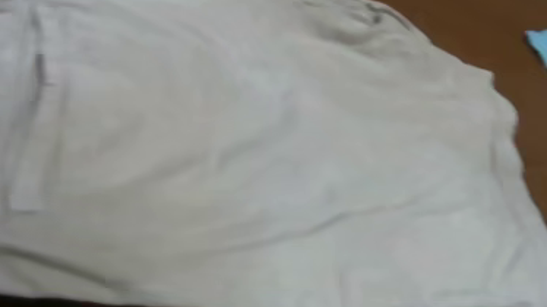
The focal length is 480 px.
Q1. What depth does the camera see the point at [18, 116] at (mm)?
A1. Approximately 252 millimetres.

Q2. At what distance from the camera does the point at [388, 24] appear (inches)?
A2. Approximately 18.0 inches.

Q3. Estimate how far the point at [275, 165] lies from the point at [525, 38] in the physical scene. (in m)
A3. Approximately 0.569 metres.

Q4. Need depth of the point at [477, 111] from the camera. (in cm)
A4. Approximately 49.0 centimetres.

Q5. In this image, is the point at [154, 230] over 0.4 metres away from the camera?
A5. No.

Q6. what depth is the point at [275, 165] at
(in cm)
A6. Approximately 32.6 centimetres.

